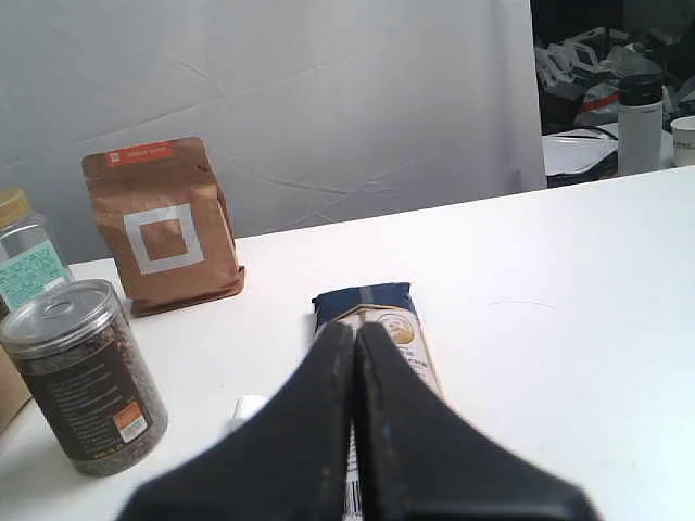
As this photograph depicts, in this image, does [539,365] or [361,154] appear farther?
[361,154]

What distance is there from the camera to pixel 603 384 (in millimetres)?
373

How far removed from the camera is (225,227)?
581mm

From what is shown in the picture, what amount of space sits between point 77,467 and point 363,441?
0.376 meters

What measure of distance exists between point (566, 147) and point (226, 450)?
1.242 meters

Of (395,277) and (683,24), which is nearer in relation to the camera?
(395,277)

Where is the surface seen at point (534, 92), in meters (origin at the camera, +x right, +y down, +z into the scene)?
(0.299, -0.233, 0.857)

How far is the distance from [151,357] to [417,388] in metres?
0.476

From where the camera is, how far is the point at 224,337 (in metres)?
0.518

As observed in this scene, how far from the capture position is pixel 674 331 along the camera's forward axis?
40.8 centimetres

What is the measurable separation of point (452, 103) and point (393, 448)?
84.5cm

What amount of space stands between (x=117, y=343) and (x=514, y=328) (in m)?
0.306

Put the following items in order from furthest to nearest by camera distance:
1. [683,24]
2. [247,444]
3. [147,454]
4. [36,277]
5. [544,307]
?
[683,24], [36,277], [544,307], [147,454], [247,444]

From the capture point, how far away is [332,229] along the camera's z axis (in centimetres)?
69.2

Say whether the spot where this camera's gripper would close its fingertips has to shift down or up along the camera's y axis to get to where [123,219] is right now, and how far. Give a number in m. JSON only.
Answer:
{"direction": "up", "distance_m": 0.054}

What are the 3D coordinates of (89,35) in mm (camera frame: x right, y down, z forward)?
(-396, -314, 832)

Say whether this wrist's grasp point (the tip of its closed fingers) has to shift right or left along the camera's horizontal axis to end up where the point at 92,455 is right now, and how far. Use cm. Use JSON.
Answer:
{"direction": "left", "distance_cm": 17.8}

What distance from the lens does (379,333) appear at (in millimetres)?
108

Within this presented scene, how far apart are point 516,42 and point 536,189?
24.6cm

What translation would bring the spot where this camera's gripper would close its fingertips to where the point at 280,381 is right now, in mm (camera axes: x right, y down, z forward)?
(-56, 83, 321)

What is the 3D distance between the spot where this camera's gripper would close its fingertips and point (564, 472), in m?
0.257

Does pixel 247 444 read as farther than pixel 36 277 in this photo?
No

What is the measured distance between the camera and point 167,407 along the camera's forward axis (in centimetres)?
44.0

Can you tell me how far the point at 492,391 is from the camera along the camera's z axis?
0.387 m

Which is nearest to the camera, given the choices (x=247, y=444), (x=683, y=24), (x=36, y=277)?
(x=247, y=444)

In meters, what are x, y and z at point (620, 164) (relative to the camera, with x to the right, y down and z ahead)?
(0.524, -0.143, 1.034)

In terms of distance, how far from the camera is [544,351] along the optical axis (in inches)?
16.30
